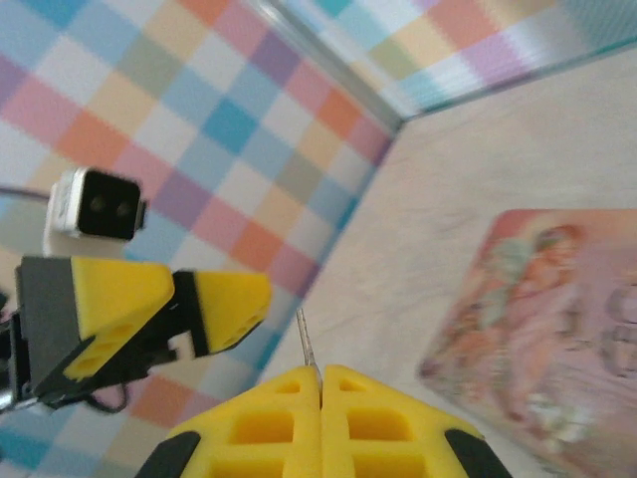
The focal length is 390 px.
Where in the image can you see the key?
(308, 346)

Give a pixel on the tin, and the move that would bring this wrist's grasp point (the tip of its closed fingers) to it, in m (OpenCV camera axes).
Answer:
(557,319), offset (0.170, 0.020, 0.179)

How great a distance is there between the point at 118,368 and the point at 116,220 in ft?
0.299

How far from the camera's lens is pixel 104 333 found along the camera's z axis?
0.157 meters

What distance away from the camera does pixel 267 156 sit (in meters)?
0.803

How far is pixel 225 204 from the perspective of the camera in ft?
2.538

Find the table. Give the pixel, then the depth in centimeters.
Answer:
(448, 199), 58.6 centimeters

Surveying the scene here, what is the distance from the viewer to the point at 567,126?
475 millimetres

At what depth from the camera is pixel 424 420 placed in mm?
67

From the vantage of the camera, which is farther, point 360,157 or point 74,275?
point 360,157

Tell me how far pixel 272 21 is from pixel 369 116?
0.946 feet

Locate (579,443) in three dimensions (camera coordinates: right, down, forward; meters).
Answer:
(0.153, 0.117, 0.223)

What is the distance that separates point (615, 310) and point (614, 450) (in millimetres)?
84

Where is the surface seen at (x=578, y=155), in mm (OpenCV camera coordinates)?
(301, -96, 440)

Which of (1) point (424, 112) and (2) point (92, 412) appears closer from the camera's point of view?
(2) point (92, 412)

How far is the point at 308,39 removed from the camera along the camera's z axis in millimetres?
801

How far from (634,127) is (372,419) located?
487 mm

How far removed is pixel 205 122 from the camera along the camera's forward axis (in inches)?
29.41

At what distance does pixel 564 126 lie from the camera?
480 millimetres

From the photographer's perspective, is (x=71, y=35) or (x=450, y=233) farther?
(x=71, y=35)
